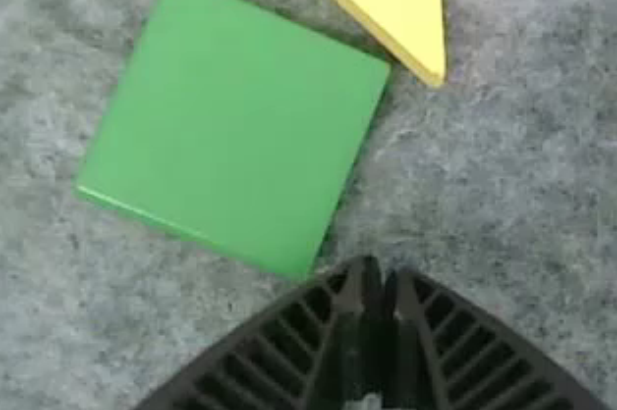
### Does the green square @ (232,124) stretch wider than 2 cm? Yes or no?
Yes

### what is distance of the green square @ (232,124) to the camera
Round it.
Around 5 in

